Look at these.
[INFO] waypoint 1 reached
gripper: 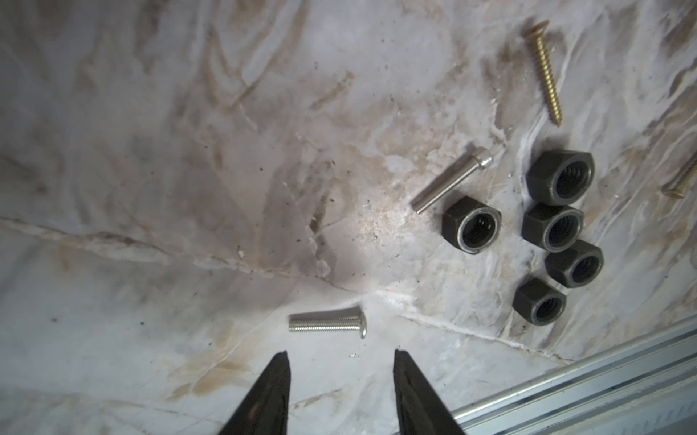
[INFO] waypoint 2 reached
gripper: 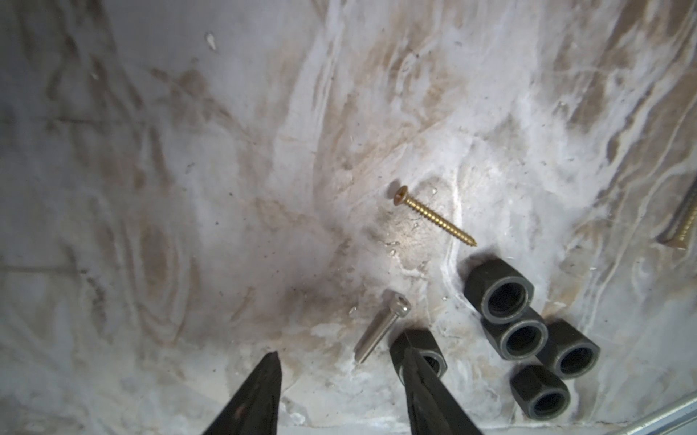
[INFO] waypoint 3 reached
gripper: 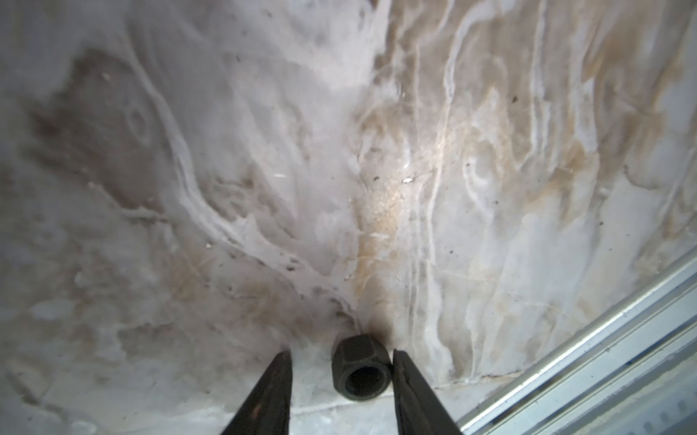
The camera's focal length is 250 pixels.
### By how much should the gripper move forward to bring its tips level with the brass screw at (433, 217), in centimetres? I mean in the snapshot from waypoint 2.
Projected onto the approach axis, the distance from the fingertips to the brass screw at (433, 217) comes to 2.0 cm.

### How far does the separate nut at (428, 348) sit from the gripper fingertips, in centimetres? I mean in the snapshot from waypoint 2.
The separate nut at (428, 348) is located 3.7 cm from the end effector's fingertips.

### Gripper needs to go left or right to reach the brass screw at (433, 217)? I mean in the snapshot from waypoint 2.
To bring the tool in line with the brass screw at (433, 217), nudge it right.

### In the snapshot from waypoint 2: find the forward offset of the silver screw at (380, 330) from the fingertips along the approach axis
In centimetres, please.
Measured along the approach axis, the fingertips are short of the silver screw at (380, 330) by 1.6 cm.

